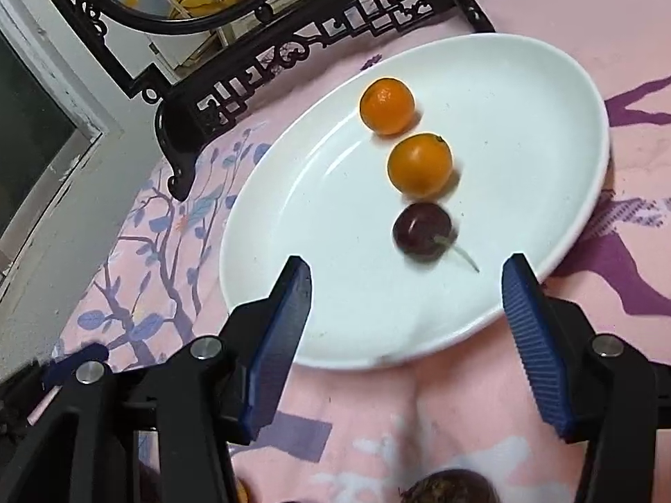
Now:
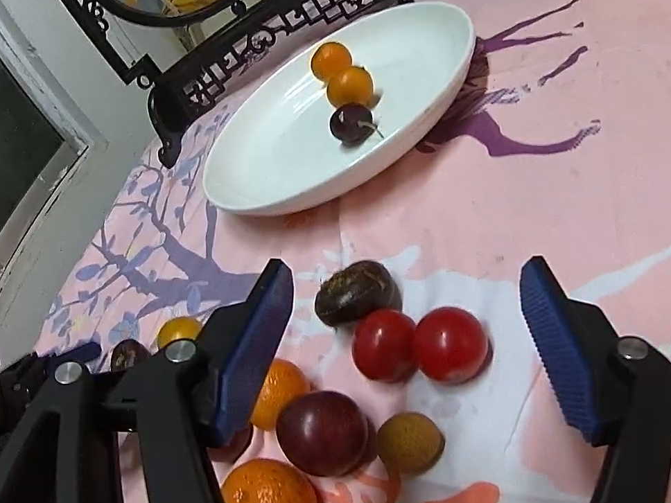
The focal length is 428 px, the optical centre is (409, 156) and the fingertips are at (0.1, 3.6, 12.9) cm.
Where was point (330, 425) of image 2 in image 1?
out of view
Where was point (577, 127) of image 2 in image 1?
out of view
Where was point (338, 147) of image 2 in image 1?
[403, 260]
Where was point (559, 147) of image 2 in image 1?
out of view
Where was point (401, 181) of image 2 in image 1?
[500, 335]
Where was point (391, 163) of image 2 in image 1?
[492, 322]
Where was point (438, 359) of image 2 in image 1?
out of view
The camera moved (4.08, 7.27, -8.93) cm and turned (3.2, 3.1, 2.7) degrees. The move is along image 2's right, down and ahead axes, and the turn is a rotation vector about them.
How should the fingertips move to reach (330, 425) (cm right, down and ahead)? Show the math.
Match in image 1: out of view, so can't triangulate
Depth ≈ 13.9 cm
Right of the camera ≈ -3.0 cm
Down from the camera ≈ 10.4 cm
From the fingertips = (right, down, depth) - fingertips = (-3.0, 10.4, 13.9) - (0.1, 3.6, 12.9) = (-3.1, 6.8, 1.0) cm
If I closed now, would that point be between the fingertips? no
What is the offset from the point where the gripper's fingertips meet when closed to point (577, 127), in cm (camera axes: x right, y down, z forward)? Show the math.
Match in image 1: out of view, so can't triangulate
Depth ≈ 23.0 cm
Right of the camera ≈ 9.5 cm
Down from the camera ≈ -1.7 cm
From the fingertips = (right, down, depth) - fingertips = (9.5, -1.7, 23.0) - (0.1, 3.6, 12.9) = (9.4, -5.3, 10.1) cm
If I closed now, would that point be between the fingertips? no
